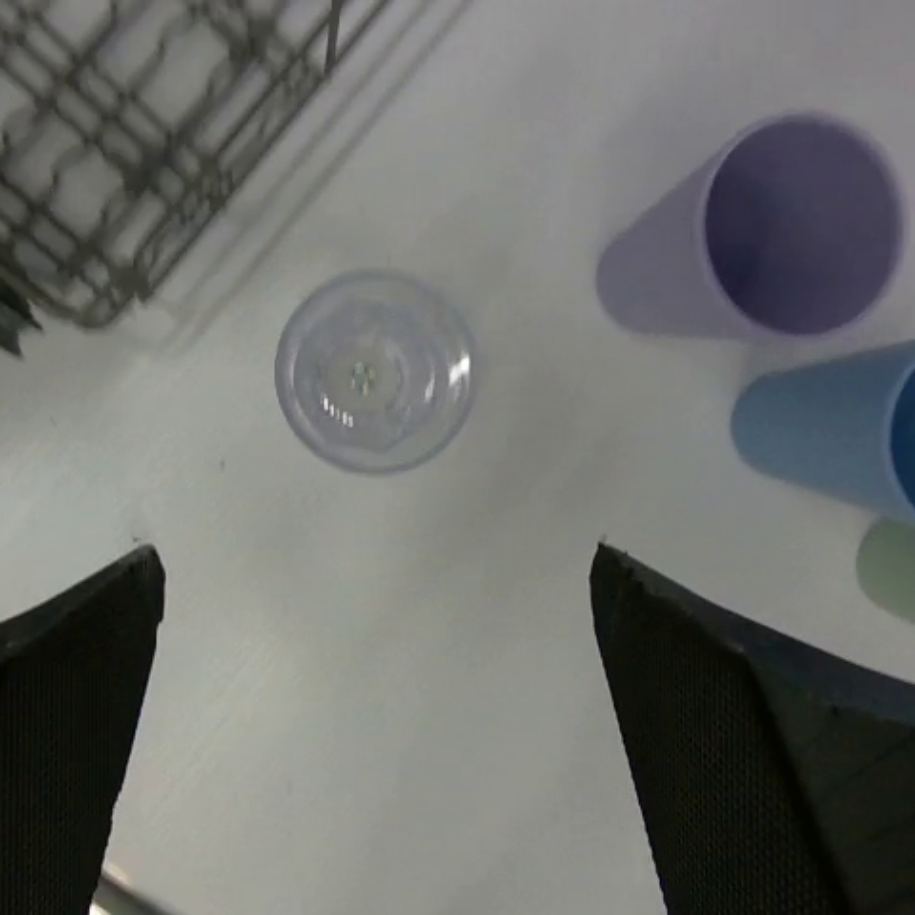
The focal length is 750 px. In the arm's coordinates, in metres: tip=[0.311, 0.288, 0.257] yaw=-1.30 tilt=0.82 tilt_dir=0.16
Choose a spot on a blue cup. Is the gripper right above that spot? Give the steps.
Blue cup: pixel (887, 429)
Where the gripper would land: (319, 474)
Offset right in the picture ≈ 0.219 m
Offset up in the picture ≈ 0.024 m
Picture right, in the arm's axes = (cos(yaw), sin(yaw)) = (cos(-1.30), sin(-1.30)) = (0.267, -0.964)
Picture up, in the arm's axes = (-sin(yaw), cos(yaw)) = (0.964, 0.267)
Move = offset right * picture right + offset up * picture up = 0.219 * (0.267, -0.964) + 0.024 * (0.964, 0.267) = (0.082, -0.205) m
New position = tip + move = (0.311, 0.288) + (0.082, -0.205) = (0.393, 0.083) m
Distance to move = sqrt(0.082^2 + (-0.205)^2) = 0.221 m
Lined up (within 0.02 m)? 0.221 >= 0.02, so no
